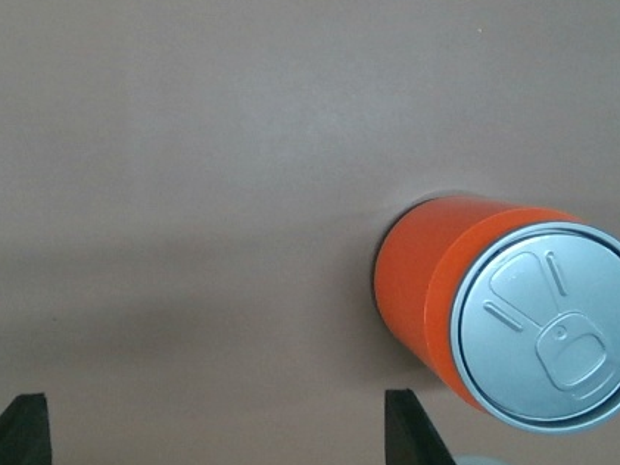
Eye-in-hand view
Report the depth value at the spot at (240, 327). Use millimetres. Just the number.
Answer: 631
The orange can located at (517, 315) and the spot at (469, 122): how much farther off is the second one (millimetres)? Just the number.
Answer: 182
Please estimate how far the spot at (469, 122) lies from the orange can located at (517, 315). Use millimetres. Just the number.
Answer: 258
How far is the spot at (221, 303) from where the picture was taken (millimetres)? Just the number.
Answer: 624
